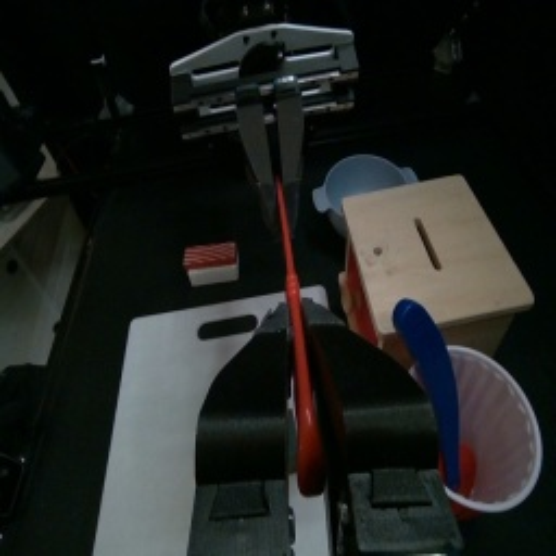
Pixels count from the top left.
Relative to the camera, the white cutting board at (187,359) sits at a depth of 433 millimetres.
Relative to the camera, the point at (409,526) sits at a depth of 65 millimetres.
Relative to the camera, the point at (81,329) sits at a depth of 473 millimetres.
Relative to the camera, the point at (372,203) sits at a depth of 377 millimetres.
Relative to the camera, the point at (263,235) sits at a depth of 531 millimetres.
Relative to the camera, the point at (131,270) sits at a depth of 522 millimetres.
